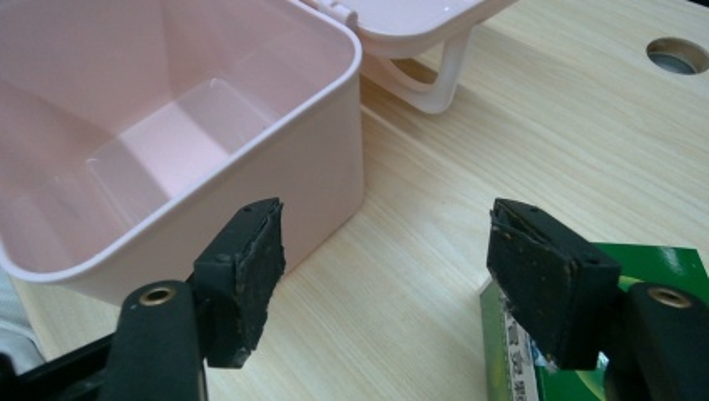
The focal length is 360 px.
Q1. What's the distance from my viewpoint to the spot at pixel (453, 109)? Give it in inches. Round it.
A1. 12 in

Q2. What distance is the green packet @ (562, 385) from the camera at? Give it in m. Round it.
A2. 0.13 m

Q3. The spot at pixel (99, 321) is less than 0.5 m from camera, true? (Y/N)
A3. Y

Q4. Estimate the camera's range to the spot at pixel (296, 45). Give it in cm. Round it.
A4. 20 cm

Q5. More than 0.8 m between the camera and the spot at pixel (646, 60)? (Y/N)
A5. N

